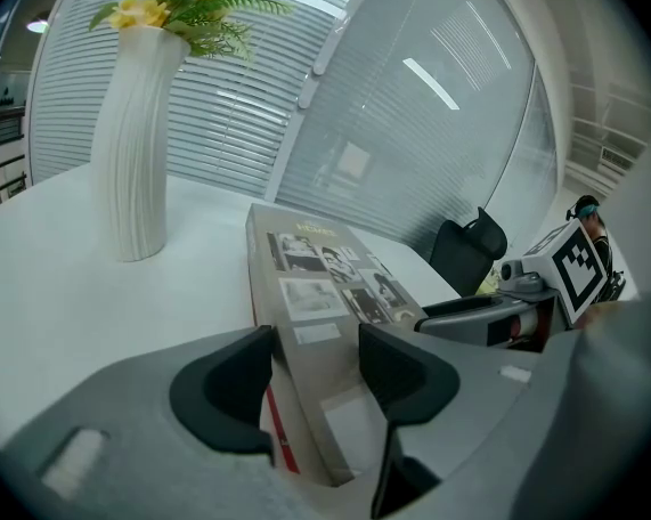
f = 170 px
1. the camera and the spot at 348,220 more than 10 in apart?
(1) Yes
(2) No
(1)
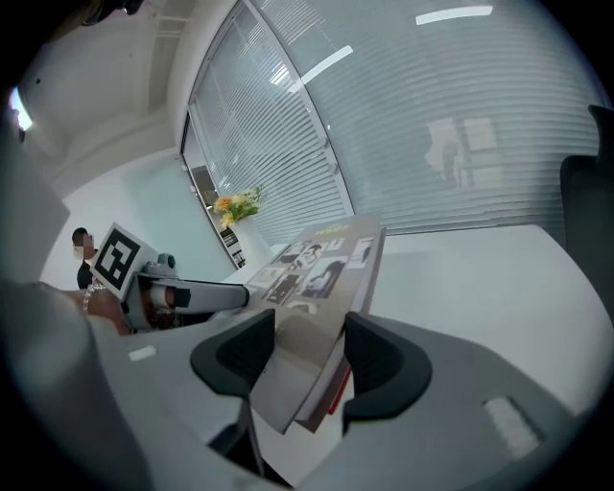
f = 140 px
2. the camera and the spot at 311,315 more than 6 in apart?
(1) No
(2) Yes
(1)
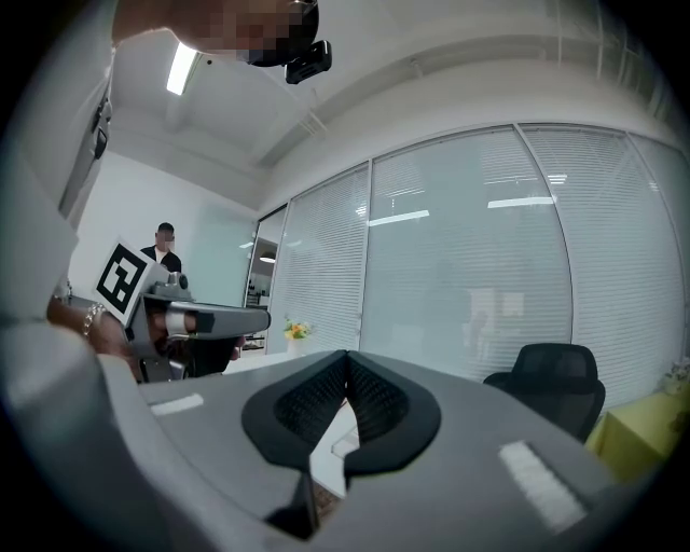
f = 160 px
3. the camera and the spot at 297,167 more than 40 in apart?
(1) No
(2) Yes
(2)
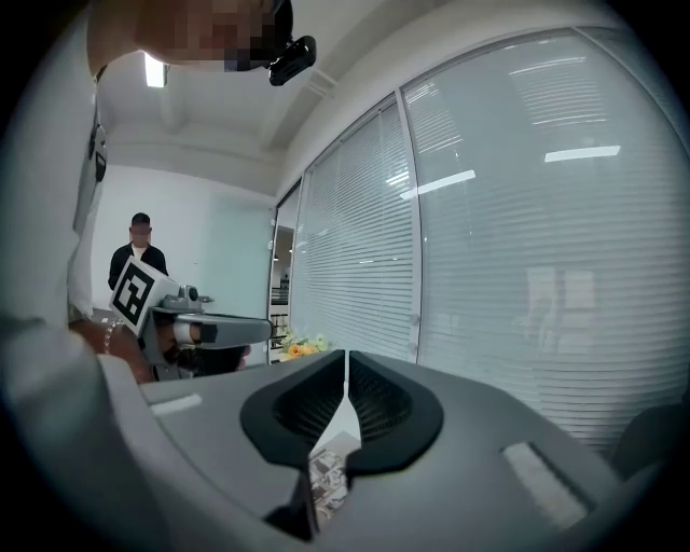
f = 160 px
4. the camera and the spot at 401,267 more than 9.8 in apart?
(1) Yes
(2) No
(1)
